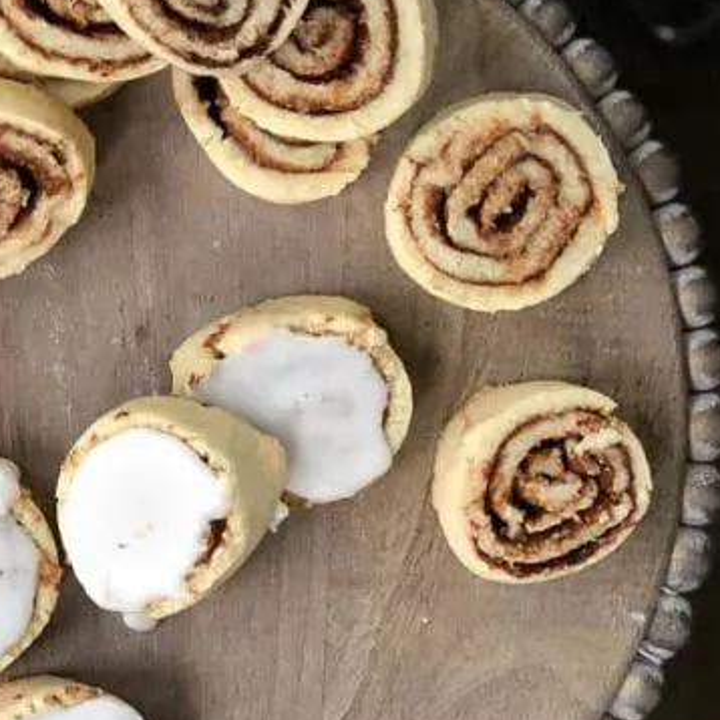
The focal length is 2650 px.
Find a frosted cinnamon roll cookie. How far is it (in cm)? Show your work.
Pixel: (306, 389)
Endpoints: (206, 326), (401, 445)
Apparent size = sqrt((401 - 206)^2 + (445 - 326)^2) = 228 px
Real size ≈ 5.6 cm
Depth = focal length * real size / apparent size = 2650 * 5.6 / 228 = 65.1 cm
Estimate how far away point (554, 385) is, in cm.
65.0
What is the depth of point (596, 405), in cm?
64.8
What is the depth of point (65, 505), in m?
0.646
